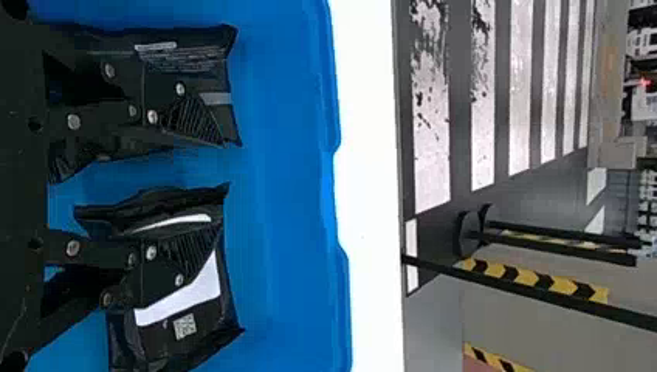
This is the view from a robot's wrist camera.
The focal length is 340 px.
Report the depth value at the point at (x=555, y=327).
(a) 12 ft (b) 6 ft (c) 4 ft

b

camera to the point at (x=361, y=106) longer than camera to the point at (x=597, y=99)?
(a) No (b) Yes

a

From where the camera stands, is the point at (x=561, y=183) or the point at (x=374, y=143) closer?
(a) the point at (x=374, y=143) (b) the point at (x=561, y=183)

a

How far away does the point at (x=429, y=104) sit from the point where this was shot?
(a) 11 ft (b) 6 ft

b

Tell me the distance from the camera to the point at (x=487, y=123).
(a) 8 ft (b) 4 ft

a

